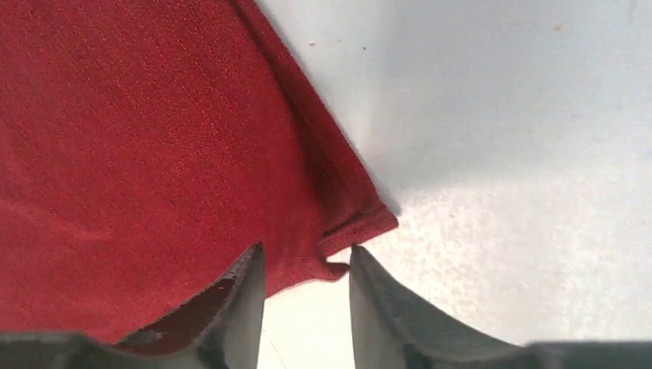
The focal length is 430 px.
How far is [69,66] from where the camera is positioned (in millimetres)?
162

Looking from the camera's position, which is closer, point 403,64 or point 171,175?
point 403,64

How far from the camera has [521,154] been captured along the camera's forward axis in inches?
5.19

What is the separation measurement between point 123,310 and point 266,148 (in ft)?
0.522

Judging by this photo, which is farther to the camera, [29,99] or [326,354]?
[326,354]

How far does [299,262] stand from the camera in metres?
0.180

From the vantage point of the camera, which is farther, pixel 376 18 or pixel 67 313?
pixel 67 313

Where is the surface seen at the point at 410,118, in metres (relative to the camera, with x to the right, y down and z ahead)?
(0.027, -0.021, 0.136)

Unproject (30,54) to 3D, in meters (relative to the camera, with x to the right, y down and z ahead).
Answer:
(-0.117, -0.051, 0.164)

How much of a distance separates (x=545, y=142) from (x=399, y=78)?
0.047 m

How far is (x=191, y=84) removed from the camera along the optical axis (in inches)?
5.94

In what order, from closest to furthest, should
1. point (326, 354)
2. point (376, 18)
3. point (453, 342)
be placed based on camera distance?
point (453, 342)
point (376, 18)
point (326, 354)

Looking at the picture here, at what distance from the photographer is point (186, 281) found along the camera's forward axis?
8.37 inches

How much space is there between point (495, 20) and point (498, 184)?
0.050 meters

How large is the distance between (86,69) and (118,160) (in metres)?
0.039

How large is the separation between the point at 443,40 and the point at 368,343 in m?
0.085

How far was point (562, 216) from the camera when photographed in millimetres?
138

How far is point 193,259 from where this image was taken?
7.95 inches

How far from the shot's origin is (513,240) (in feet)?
0.486

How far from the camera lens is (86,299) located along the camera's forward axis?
25.1cm

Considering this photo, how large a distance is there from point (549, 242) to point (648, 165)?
0.037m

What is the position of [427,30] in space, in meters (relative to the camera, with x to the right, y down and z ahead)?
(0.028, -0.043, 0.122)

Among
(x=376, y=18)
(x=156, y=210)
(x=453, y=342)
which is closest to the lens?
(x=453, y=342)
